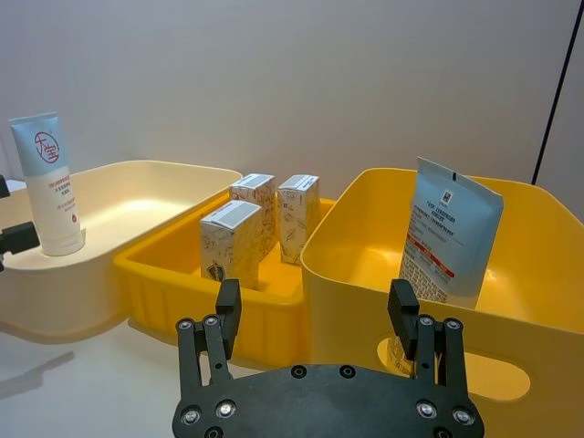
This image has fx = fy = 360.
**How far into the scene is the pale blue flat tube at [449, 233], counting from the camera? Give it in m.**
0.206 meters.

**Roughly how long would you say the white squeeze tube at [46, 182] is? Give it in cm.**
17.5 centimeters.

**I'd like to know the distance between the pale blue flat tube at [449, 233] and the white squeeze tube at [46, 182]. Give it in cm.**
44.4 centimeters.

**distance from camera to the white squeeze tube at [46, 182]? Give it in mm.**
423 millimeters.

